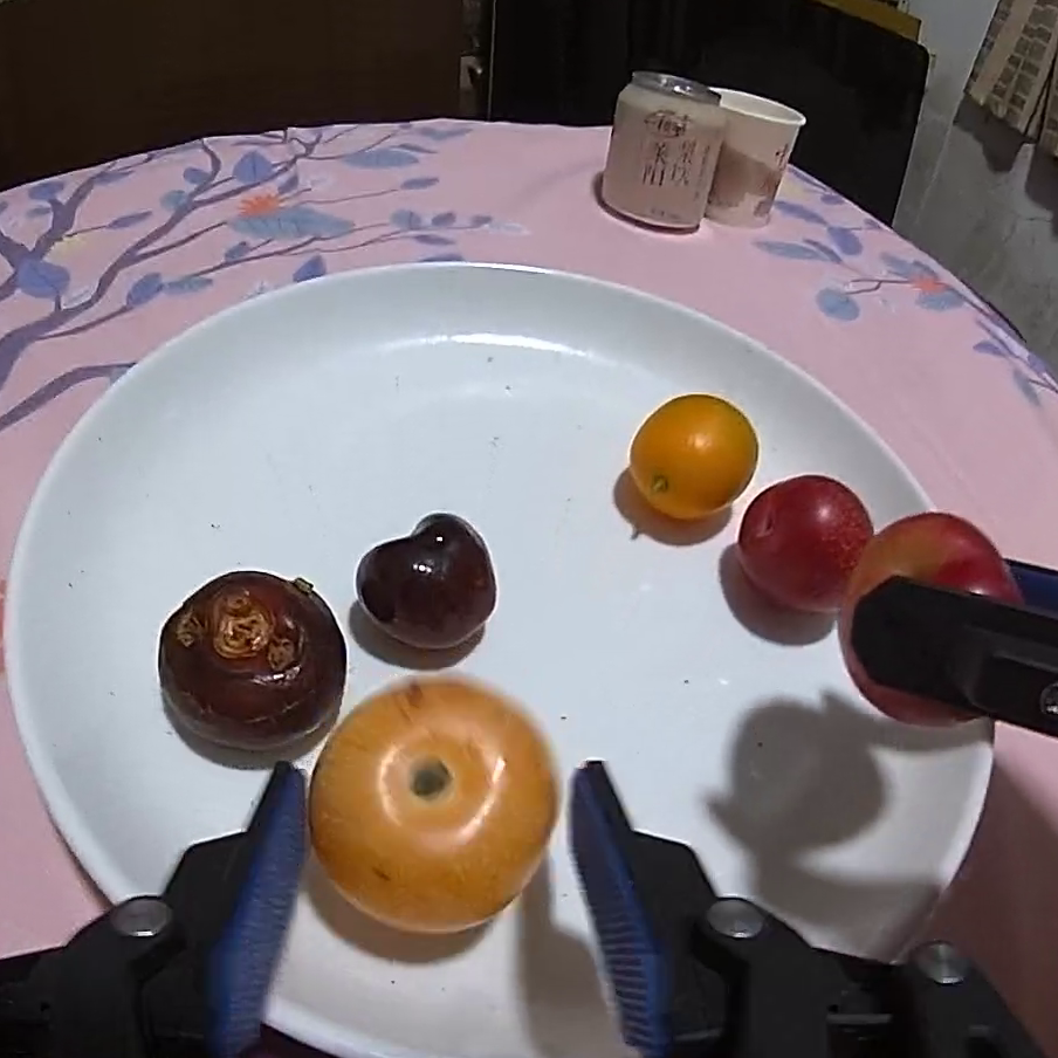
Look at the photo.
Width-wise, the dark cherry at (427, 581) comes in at 32mm.
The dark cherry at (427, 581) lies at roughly 161mm from the camera.
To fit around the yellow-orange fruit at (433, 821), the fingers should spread 42mm.
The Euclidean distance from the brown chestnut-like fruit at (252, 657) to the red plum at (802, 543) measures 136mm.
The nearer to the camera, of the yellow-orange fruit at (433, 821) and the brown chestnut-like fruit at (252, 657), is the yellow-orange fruit.
